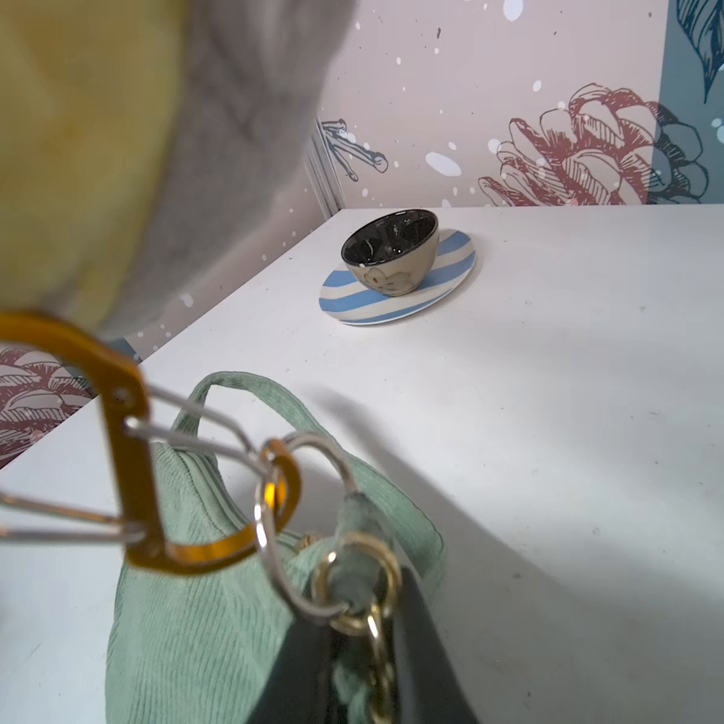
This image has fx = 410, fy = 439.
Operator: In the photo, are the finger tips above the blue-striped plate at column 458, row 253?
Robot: no
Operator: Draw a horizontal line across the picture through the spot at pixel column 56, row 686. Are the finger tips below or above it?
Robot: above
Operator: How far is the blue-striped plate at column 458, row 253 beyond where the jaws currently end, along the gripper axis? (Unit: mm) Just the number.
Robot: 428
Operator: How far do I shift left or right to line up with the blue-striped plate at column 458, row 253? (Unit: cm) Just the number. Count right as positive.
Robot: 11.6
